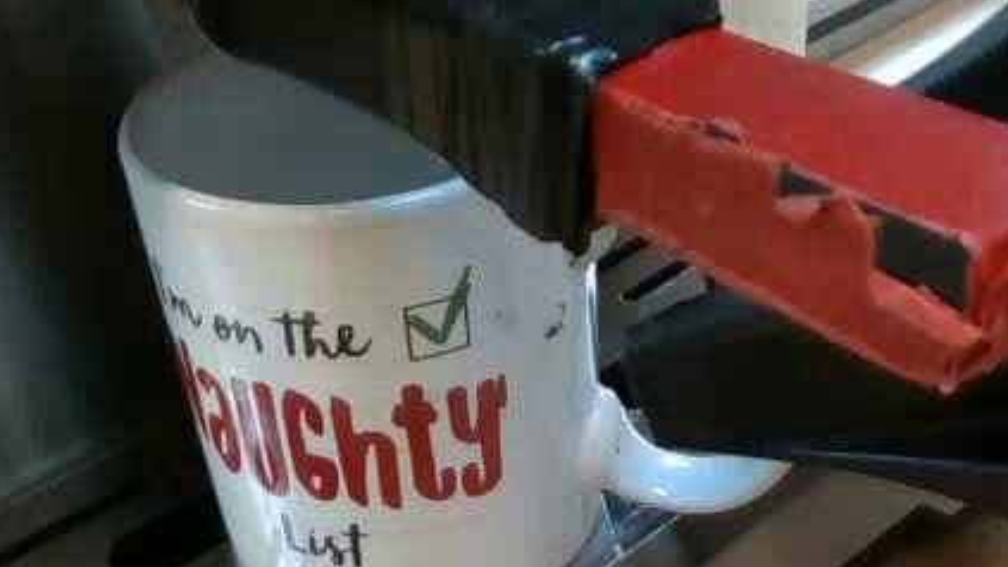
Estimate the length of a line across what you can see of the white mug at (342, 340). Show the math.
Physical span ~ 11.9 cm
Endpoints: (127, 117), (559, 565)
Span in pixels = sqrt((559 - 127)**2 + (565 - 117)**2) = 622 px
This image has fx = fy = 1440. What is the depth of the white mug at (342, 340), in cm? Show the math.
Depth = focal length * physical span / span in pixels = 1440 * 11.9 / 622 = 27.5 cm
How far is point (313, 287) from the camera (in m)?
0.238
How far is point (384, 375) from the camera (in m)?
0.249
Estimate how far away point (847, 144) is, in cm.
13.2
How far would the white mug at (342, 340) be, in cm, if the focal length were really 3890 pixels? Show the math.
Depth = focal length * physical span / span in pixels = 3890 * 11.9 / 622 = 74.4 cm
